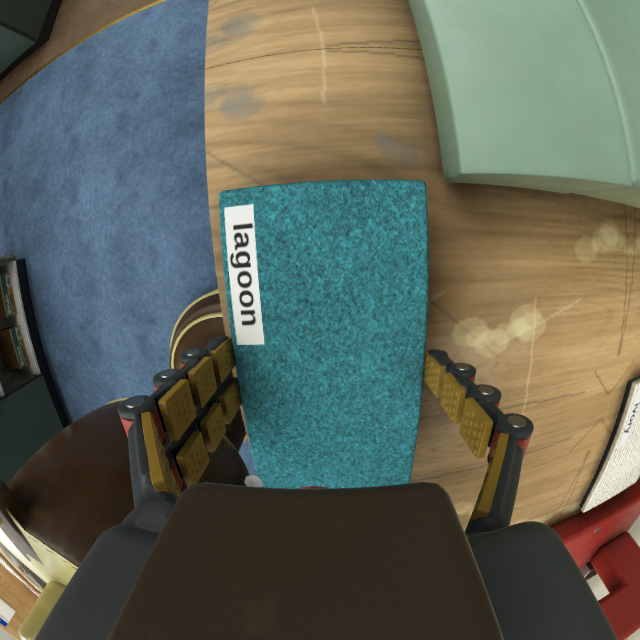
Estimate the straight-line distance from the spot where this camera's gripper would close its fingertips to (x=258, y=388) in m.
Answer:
0.04

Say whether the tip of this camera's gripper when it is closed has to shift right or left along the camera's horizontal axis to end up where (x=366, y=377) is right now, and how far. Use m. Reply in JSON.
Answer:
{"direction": "right", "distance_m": 0.021}

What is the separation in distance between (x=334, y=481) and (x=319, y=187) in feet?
0.61

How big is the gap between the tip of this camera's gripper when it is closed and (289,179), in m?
0.12

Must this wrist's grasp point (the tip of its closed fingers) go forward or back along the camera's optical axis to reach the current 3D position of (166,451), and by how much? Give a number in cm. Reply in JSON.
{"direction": "back", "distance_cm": 6.1}

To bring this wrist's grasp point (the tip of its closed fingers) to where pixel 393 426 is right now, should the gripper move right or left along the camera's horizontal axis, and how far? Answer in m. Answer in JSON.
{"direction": "right", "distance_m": 0.040}

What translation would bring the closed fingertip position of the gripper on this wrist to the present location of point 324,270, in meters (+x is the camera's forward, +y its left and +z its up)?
(-0.012, 0.003, 0.056)

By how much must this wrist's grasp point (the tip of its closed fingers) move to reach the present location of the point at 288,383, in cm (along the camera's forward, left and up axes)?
(0.5, 2.3, -0.5)

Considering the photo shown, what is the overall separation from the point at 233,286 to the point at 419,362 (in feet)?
0.36

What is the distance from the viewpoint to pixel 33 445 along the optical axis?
0.96 meters

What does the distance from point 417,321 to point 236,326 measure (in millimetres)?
99

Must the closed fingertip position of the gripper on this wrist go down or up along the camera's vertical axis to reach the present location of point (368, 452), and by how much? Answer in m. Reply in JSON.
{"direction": "down", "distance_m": 0.055}

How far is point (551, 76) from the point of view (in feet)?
0.31

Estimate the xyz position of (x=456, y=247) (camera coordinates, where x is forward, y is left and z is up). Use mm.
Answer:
(182, -90, 48)

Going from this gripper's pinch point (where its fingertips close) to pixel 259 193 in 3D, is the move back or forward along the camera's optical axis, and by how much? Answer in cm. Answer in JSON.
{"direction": "back", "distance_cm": 2.2}

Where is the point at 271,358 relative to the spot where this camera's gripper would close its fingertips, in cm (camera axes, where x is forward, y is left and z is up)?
(0.2, 3.3, 0.9)

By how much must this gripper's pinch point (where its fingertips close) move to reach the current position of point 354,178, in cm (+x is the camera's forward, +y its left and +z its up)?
(0.8, -1.6, 11.8)

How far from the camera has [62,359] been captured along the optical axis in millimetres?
1214

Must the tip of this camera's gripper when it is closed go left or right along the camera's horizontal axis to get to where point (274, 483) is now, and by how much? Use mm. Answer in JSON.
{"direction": "left", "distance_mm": 38}

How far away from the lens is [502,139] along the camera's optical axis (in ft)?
0.40
